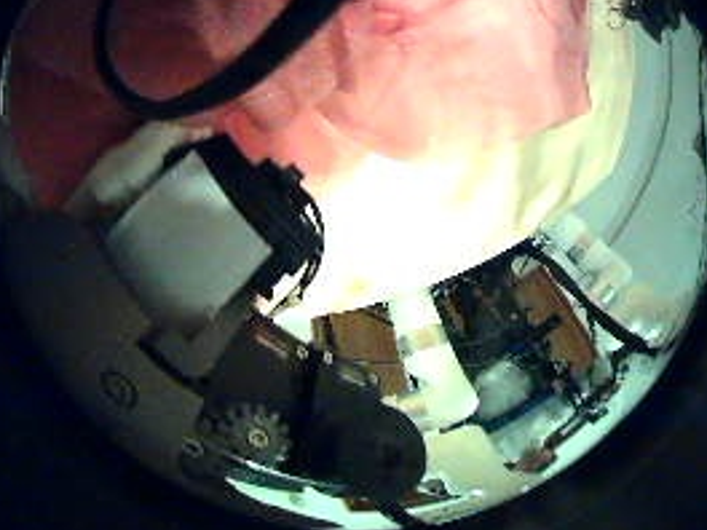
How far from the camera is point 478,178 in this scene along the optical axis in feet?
0.663

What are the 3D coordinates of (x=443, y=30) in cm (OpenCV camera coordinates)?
(6.3, -14.0, 6.1)

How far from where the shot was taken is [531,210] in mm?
295

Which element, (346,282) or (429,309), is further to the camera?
(429,309)

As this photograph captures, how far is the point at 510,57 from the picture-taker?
7.0 cm

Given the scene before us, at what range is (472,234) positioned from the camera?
29.9 centimetres

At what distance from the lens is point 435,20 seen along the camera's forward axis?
0.181 ft

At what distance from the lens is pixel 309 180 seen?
170 millimetres

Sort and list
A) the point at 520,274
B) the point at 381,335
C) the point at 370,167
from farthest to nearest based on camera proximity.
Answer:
the point at 381,335 → the point at 520,274 → the point at 370,167

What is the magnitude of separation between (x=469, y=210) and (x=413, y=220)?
85 millimetres

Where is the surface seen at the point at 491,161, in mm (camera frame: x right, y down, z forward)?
(164, -101, 186)

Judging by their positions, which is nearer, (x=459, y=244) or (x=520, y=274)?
(x=459, y=244)

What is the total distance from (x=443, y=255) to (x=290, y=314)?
0.305 metres

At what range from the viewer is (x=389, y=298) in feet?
1.392

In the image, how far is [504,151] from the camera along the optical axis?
17.6 centimetres

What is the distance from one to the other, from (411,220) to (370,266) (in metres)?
0.097

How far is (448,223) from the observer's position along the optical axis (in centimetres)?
26.1

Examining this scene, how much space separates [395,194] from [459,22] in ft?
0.546

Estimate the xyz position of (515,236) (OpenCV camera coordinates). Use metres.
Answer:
(0.327, -0.021, 0.356)

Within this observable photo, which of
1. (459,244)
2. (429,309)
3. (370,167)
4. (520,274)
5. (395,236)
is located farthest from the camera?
(520,274)

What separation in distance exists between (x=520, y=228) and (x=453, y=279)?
0.255 m

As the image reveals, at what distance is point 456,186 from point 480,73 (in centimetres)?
13.1

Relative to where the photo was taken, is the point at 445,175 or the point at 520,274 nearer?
the point at 445,175
